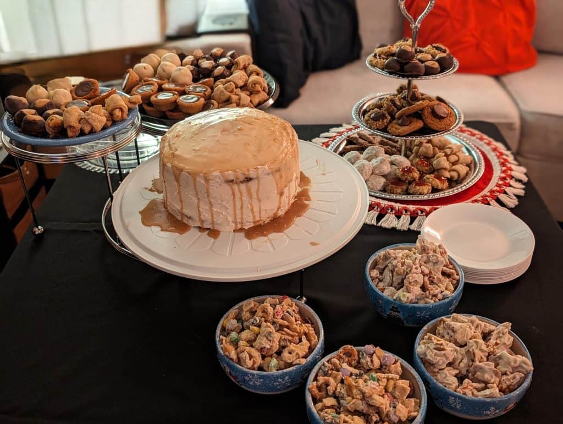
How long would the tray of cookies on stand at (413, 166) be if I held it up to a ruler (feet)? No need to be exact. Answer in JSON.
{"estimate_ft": 1}
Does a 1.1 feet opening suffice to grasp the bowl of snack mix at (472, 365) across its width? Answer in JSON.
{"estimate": true}
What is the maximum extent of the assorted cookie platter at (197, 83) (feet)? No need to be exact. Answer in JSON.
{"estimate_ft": 1}
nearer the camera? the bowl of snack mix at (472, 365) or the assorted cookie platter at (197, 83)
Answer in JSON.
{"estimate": "bowl of snack mix"}
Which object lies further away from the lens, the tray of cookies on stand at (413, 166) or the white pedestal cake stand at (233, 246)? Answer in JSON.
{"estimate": "tray of cookies on stand"}
